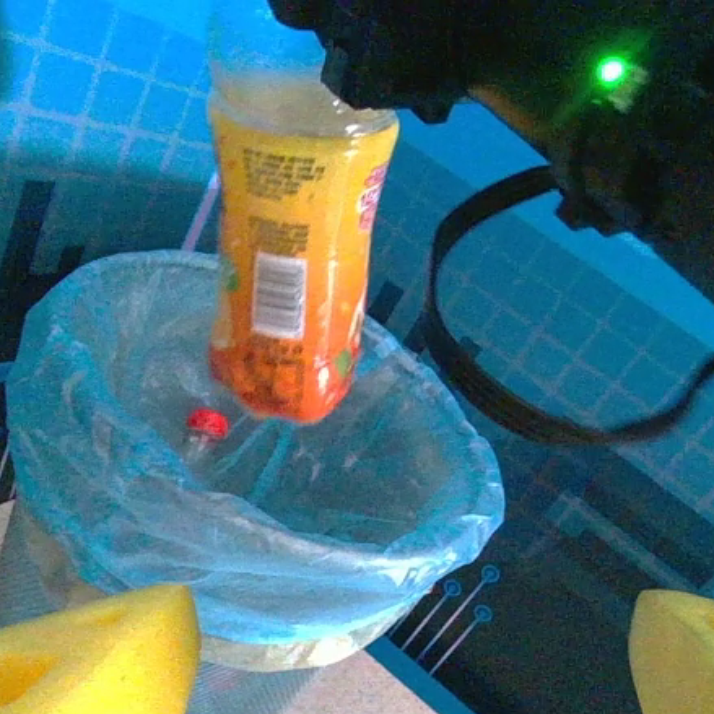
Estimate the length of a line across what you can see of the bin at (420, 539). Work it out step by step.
Real size ~ 22.5 cm
Opposite edges: (18, 348), (380, 635)
Size in pixels = sqrt((380 - 18)**2 + (635 - 348)**2) = 462 px
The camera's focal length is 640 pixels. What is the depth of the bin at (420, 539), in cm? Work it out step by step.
Distance = focal length * real size / size in pixels = 640 * 22.5 / 462 = 31.2 cm
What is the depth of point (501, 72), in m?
0.12
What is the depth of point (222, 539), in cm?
25.2
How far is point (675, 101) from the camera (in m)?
0.10
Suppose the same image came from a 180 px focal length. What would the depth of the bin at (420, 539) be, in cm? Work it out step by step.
Distance = focal length * real size / size in pixels = 180 * 22.5 / 462 = 8.8 cm
